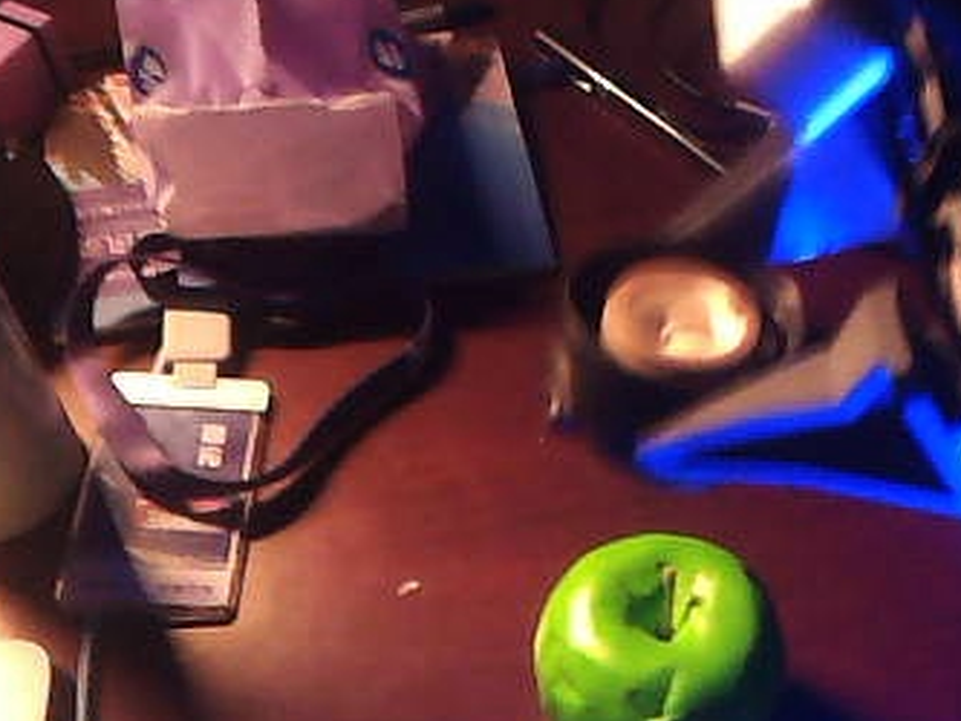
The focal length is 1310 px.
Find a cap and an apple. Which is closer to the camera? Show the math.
Cap: at (673, 324), depth ≈ 32.8 cm
Apple: at (659, 653), depth ≈ 39.5 cm
Depths: 32.8 < 39.5
Answer: cap
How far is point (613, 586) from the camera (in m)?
0.408
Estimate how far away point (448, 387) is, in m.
0.535
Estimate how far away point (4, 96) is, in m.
0.579
